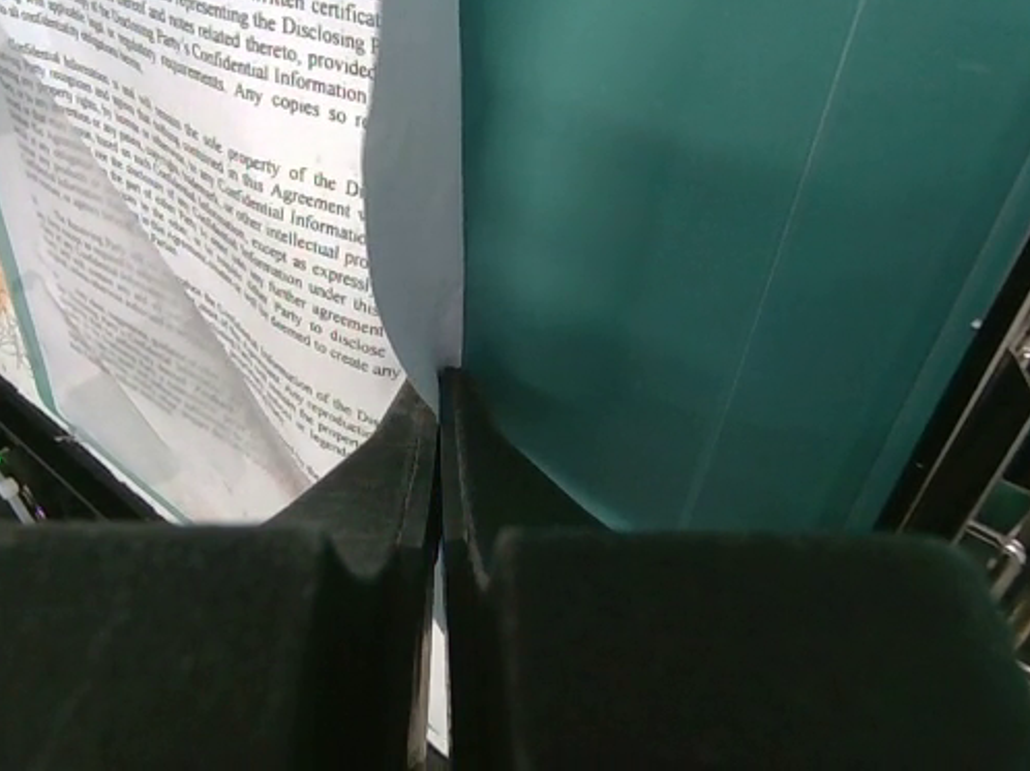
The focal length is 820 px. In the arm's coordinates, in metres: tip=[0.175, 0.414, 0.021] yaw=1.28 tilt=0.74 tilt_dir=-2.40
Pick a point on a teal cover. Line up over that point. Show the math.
Teal cover: at (786, 32)
Spot straight below the gripper: (451, 381)
Error right in the picture ≈ 0.048 m
Error up in the picture ≈ 0.070 m
Picture right, in the arm's axes = (cos(yaw), sin(yaw)) = (cos(1.28), sin(1.28)) = (0.287, 0.958)
Picture up, in the arm's axes = (-sin(yaw), cos(yaw)) = (-0.958, 0.287)
Move = error right × picture right + error up × picture up = 0.048 × (0.287, 0.958) + 0.070 × (-0.958, 0.287) = (-0.053, 0.066) m
Goal = tip + move = (0.175, 0.414) + (-0.053, 0.066) = (0.122, 0.480) m
Length of the move = √((-0.053)² + 0.066²) = 0.085 m
Lined up already (within 0.02 m)? 0.085 ≥ 0.02, so no
